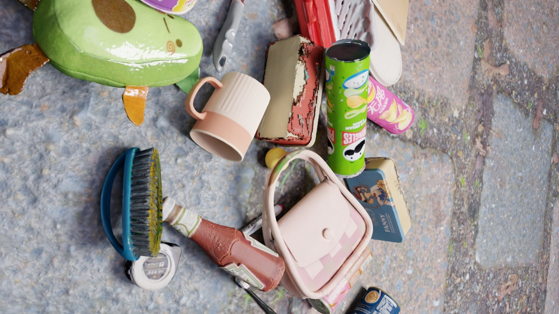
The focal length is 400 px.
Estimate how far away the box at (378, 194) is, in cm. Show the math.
Edge pixels: (365, 159), (403, 239)
Physical span across the line of sight ≈ 17.7 cm
Span in pixels = √((403 − 365)² + (239 − 159)²) = 89 px
Depth = focal length × physical span ÷ span in pixels = 400 × 17.7 ÷ 89 = 79.6 cm
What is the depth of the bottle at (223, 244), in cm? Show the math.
Edge pixels: (162, 206), (281, 277)
Physical span across the line of sight ≈ 19.9 cm
Span in pixels = √((281 − 162)² + (277 − 206)²) = 139 px
Depth = focal length × physical span ÷ span in pixels = 400 × 19.9 ÷ 139 = 57.3 cm
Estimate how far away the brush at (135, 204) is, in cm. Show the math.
Edge pixels: (132, 147), (132, 261)
Physical span across the line of sight ≈ 14.3 cm
Span in pixels = 261 − 147 = 114 px
Depth = focal length × physical span ÷ span in pixels = 400 × 14.3 ÷ 114 = 50.2 cm
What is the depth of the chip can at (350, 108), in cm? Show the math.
Edge pixels: (347, 39), (347, 177)
Physical span across the line of sight ≈ 23.4 cm
Span in pixels = 177 − 39 = 138 px
Depth = focal length × physical span ÷ span in pixels = 400 × 23.4 ÷ 138 = 67.8 cm
